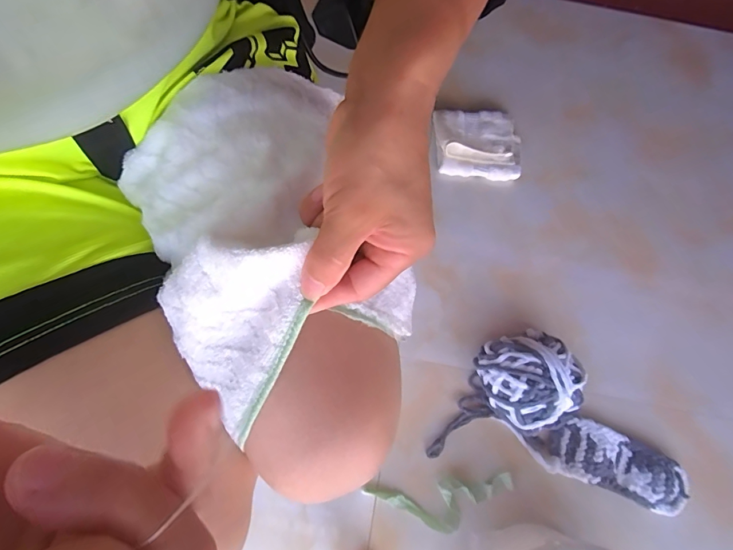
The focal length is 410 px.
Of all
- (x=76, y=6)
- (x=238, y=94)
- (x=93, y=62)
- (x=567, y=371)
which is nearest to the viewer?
(x=76, y=6)

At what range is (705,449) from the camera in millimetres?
629

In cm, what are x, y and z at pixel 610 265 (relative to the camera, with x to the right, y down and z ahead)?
(42.9, -1.9, 73.3)

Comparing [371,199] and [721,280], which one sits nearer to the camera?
[371,199]

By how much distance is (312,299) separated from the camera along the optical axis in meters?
0.21

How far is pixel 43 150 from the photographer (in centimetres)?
27.3

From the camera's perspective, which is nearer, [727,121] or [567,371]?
[567,371]

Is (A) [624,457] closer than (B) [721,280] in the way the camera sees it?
Yes

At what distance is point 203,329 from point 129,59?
159mm

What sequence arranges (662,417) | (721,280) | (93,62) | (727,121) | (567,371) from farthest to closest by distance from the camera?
1. (727,121)
2. (721,280)
3. (662,417)
4. (567,371)
5. (93,62)

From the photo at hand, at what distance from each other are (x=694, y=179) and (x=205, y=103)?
95.3 cm

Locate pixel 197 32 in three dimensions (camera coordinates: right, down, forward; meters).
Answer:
(-0.108, -0.154, 0.250)

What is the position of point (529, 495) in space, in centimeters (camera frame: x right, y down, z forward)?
(23.2, 31.4, 59.6)

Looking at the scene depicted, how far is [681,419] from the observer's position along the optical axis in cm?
64.8

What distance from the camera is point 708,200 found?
0.82m

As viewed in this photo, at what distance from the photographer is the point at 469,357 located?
651 millimetres

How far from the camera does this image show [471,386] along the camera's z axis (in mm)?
641

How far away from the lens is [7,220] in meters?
0.26

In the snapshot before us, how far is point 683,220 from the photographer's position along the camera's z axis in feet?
2.62

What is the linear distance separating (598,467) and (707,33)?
1.00 meters

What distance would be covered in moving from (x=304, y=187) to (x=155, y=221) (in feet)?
0.38

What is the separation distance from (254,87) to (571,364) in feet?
1.83

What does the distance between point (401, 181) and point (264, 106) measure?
14.7 centimetres
